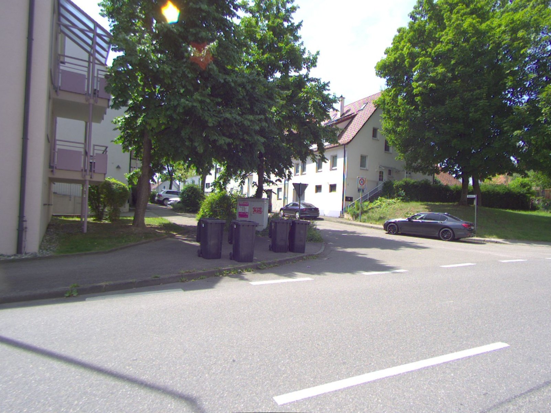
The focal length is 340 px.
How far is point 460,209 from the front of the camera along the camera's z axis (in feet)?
83.1

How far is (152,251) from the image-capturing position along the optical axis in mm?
8899

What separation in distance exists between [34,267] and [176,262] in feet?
8.91

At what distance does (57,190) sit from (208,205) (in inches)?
400

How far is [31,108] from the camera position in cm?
874

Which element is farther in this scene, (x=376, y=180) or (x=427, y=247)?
(x=376, y=180)

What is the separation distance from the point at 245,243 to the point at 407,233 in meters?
13.8

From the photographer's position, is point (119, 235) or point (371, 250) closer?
point (119, 235)

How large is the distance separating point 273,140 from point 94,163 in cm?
711

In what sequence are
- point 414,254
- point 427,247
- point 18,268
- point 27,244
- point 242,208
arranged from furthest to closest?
point 242,208 > point 427,247 > point 414,254 > point 27,244 > point 18,268

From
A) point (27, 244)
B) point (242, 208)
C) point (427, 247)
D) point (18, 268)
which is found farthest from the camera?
point (242, 208)

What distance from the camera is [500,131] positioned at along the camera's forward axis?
2139 centimetres

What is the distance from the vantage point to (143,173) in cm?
1350

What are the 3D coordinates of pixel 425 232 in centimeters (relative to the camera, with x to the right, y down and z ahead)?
(929, 156, 2111)

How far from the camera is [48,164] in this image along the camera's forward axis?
1180 cm

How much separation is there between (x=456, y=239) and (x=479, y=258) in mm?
7705

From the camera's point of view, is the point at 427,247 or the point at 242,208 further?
the point at 242,208

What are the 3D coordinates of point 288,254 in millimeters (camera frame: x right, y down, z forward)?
(393, 1365, 10011)

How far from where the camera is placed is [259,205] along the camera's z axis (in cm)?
1559

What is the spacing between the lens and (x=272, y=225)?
10.9 meters

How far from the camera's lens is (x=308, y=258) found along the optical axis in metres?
9.99

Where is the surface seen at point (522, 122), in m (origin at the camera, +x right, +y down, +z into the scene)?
(14.17, -4.62, 19.65)

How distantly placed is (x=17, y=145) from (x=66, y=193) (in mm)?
14668
